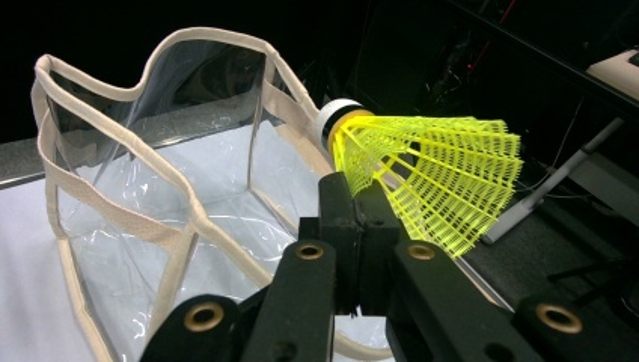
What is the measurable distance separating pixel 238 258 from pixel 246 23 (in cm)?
117.4

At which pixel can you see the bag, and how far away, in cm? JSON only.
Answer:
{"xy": [151, 196], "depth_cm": 39.8}

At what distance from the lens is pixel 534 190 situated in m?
1.468

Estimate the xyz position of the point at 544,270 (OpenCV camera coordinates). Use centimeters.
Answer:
(89.7, 35.9, 129.2)

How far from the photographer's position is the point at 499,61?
157.7 cm

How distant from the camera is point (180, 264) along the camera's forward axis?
0.595 ft

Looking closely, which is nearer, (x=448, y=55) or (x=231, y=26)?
(x=231, y=26)

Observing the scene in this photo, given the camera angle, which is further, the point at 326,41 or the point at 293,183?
the point at 326,41

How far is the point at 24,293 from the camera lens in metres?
0.307

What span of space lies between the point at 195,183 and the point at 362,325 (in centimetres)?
27.3

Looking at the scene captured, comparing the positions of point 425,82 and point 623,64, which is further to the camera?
point 425,82

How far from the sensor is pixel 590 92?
75.6 centimetres

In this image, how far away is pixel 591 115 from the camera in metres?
1.316

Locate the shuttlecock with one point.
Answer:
(430, 174)

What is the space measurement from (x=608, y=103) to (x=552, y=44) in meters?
0.696

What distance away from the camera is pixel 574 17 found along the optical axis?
118.6 centimetres

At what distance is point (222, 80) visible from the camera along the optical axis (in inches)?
12.96

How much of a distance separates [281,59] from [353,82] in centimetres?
134.8

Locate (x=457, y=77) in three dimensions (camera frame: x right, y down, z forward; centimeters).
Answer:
(72.2, -53.7, 170.5)
